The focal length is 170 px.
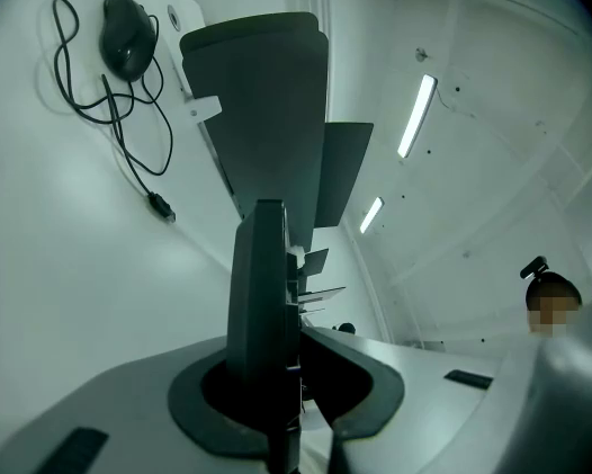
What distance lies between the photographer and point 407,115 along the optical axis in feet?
7.474

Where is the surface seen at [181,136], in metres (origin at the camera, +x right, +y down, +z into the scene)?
(-0.165, -0.153, 0.201)

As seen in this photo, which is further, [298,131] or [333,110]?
[333,110]

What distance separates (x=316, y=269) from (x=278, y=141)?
1448 mm

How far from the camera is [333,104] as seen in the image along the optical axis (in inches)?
103.71

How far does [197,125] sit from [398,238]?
4.314 m

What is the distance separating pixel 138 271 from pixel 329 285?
15.203 ft

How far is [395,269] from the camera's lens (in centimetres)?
400.5

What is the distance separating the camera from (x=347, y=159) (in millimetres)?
569

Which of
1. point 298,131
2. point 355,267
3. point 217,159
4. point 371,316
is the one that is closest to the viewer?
point 298,131

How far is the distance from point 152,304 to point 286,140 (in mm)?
363

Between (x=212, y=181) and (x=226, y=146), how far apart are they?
8.0 cm

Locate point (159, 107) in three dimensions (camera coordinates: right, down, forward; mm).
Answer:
(-148, -150, 130)

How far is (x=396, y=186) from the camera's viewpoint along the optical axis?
10.918 feet

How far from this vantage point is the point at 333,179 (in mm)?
650

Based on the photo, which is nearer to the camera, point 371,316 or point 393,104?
point 393,104

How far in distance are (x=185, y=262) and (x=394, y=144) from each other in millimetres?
3828

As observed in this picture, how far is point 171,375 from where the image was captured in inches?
1.72

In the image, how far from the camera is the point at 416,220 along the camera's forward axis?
3.071 meters

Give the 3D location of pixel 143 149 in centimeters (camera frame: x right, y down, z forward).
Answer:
(-14.5, -8.9, 11.8)

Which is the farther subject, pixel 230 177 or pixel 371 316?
pixel 371 316

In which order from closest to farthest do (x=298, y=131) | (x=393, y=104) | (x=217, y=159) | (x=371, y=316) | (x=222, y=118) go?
(x=222, y=118) → (x=298, y=131) → (x=217, y=159) → (x=393, y=104) → (x=371, y=316)

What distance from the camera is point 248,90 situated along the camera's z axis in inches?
9.23
